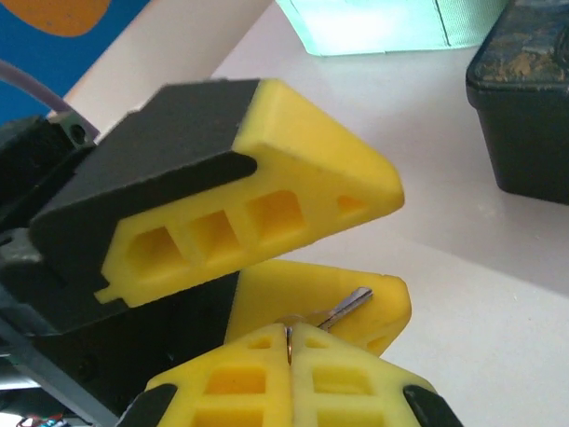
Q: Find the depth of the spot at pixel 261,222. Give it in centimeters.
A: 7.1 cm.
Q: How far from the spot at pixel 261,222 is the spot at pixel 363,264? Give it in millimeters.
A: 189 mm.
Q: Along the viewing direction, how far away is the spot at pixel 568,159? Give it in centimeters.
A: 16.8 cm.
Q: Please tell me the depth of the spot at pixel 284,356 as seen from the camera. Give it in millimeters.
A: 74 mm.
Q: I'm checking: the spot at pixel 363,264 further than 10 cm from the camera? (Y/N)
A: Y.
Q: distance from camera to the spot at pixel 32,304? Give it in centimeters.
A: 6.4 cm.
